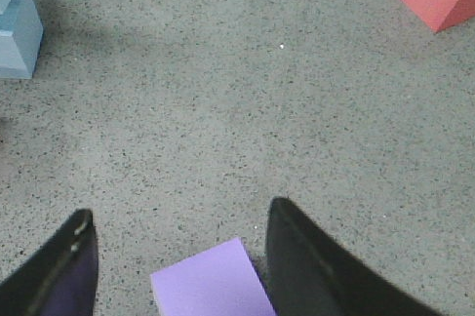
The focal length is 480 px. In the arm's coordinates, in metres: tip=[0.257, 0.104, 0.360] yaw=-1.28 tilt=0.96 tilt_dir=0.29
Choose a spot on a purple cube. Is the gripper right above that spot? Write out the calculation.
Purple cube: at (216, 310)
Going straight down, the gripper lands: below the image
Gap right in the image ~ 0.015 m
Gap up in the image ~ 0.023 m
Image right, in the arm's axes = (cos(yaw), sin(yaw)) = (cos(-1.28), sin(-1.28)) = (0.287, -0.958)
Image up, in the arm's axes = (-sin(yaw), cos(yaw)) = (0.958, 0.287)
Move = gap right * image right + gap up * image up = 0.015 * (0.287, -0.958) + 0.023 * (0.958, 0.287) = (0.026, -0.008) m
Target = tip + move = (0.257, 0.104) + (0.026, -0.008) = (0.283, 0.096) m
Length of the move = sqrt(0.026**2 + (-0.008)**2) = 0.027 m
Lined up (within 0.02 m)? 0.027 >= 0.02, so no
